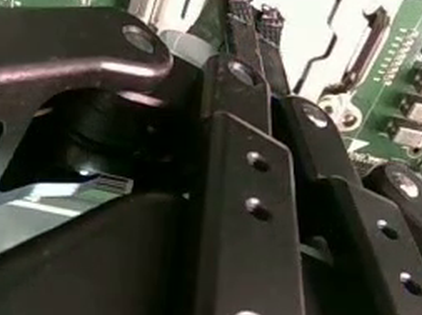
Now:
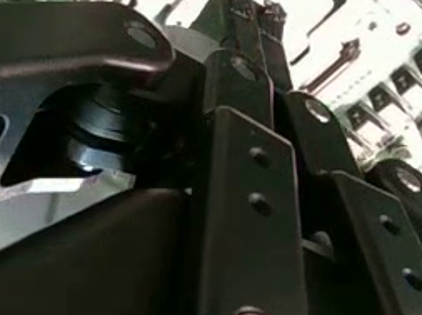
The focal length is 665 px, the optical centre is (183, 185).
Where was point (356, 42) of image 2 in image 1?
[381, 10]
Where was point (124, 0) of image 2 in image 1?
hidden
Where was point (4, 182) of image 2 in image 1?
on the gripper
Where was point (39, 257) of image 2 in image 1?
on the gripper
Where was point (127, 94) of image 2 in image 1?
moved
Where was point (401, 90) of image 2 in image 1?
out of view
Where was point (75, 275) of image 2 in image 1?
on the gripper
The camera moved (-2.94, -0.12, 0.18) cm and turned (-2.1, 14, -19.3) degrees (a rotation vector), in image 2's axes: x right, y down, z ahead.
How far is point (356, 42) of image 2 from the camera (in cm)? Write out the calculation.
Same point in image 1: (381, 10)
Lens distortion: small
Corrected for the turn = (381, 10) rotated by (2.1, -14, 19.3) degrees = (265, 40)
Shift in x = 265 - 356 = -91 px
Pixels from centre = 265 - 183 = 82 px
Depth = (focal length · move right - pixels from centre · move ahead) / shift = (665 · (-2.94) - 82 · 0.18) / (-91) = (-1955.1 - 14.76) / (-91) = -1969.86 / (-91) = 21.6 cm
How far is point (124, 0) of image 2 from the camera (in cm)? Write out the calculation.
Same point in image 1: hidden, so can't triangulate
Depth ≈ 20.5 cm
